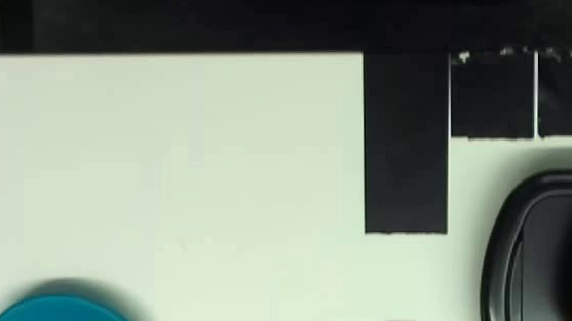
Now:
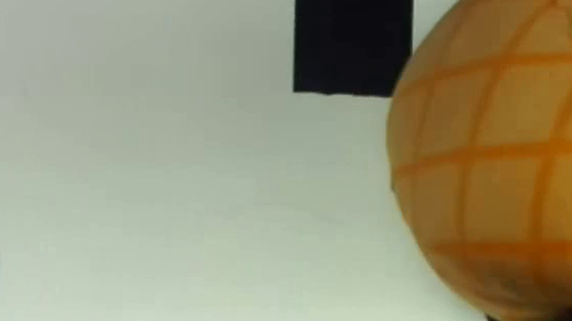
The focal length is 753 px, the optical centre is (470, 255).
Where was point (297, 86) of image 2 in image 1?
[366, 229]
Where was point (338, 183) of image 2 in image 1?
[398, 294]
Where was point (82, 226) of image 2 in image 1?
out of view
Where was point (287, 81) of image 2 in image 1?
[360, 226]
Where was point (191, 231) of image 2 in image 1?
out of view
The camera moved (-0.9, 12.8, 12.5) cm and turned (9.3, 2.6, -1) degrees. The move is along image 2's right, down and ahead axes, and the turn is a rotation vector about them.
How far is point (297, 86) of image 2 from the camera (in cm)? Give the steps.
Match in image 1: (366, 229)
Lens distortion: small
Corrected for the turn = (366, 229) rotated by (-9.3, -2.6, 1) degrees = (329, 350)
Parallax in y = 350 - 86 = 264 px
Pixels from centre = 350 - 255 = 95 px
Depth = (focal length × move down - pixels from centre × move ahead) / parallax = (753 × 12.8 - 95 × 12.5) / 264 = (9638.4 - 1187.5) / 264 = 8450.9 / 264 = 32.0 cm
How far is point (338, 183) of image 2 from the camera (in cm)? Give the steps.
Match in image 1: (398, 294)
Lens distortion: small
Corrected for the turn = (398, 294) rotated by (-9.3, -2.6, 1) degrees = (360, 418)
Parallax in y = 418 - 183 = 235 px
Pixels from centre = 418 - 255 = 163 px
Depth = (focal length × move down - pixels from centre × move ahead) / parallax = (753 × 12.8 - 163 × 12.5) / 235 = (9638.4 - 2037.5) / 235 = 7600.9 / 235 = 32.3 cm
